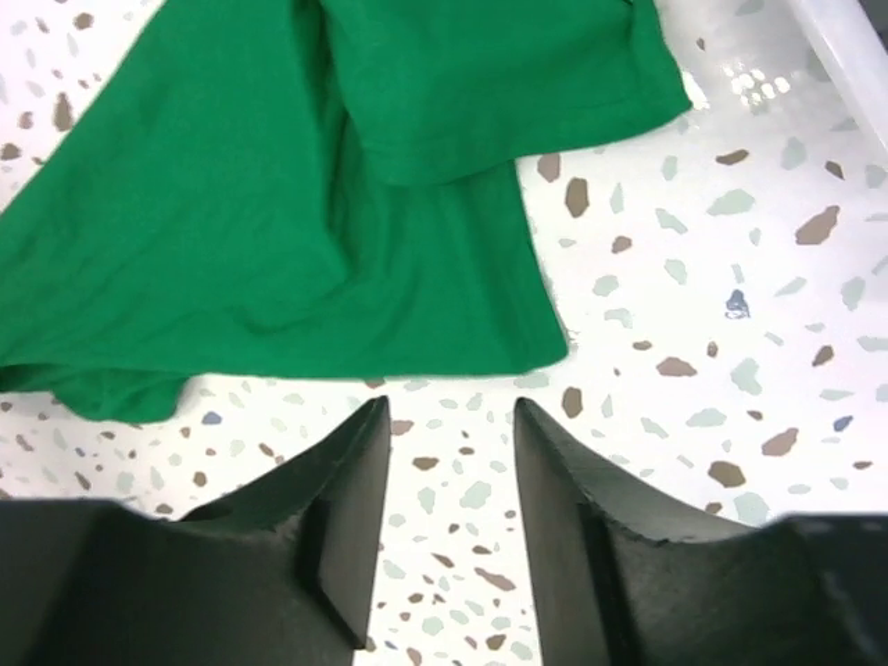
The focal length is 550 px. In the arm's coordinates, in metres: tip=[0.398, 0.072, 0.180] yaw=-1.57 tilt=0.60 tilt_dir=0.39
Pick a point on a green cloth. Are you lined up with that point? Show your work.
Green cloth: pixel (217, 222)
Going straight down, the gripper lands at: (529, 280)
Error right in the image: about -0.185 m
Error up in the image: about 0.029 m
Image right, in the arm's axes = (cos(yaw), sin(yaw)) = (cos(-1.57), sin(-1.57)) = (0.001, -1.000)
Image up, in the arm's axes = (-sin(yaw), cos(yaw)) = (1.000, 0.001)
Move = error right * image right + error up * image up = -0.185 * (0.001, -1.000) + 0.029 * (1.000, 0.001) = (0.029, 0.185) m
Goal = tip + move = (0.398, 0.072) + (0.029, 0.185) = (0.427, 0.257) m
Distance to move = sqrt(0.029^2 + 0.185^2) = 0.187 m
Lined up (within 0.02 m)? 0.187 >= 0.02, so no
